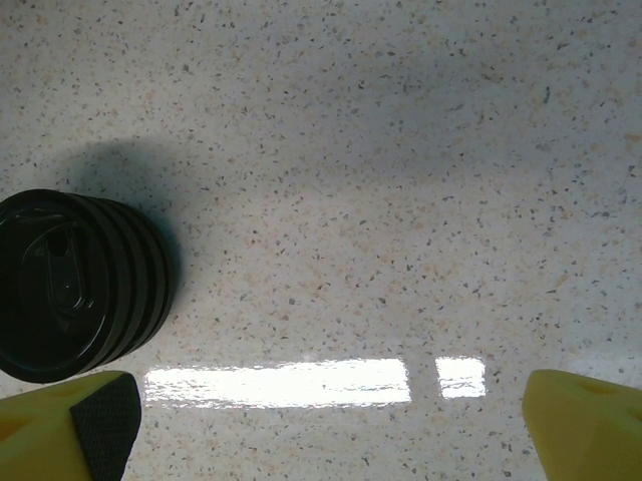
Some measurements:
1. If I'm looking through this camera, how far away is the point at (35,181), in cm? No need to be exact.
About 24 cm from the camera.
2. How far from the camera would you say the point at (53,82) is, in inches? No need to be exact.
Roughly 9 in from the viewpoint.
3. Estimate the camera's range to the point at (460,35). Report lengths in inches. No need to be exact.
The depth is 8 in.
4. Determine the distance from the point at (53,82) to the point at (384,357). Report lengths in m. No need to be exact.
Roughly 0.25 m in a straight line.
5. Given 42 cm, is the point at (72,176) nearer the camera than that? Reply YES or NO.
YES
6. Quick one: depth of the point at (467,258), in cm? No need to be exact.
About 21 cm from the camera.
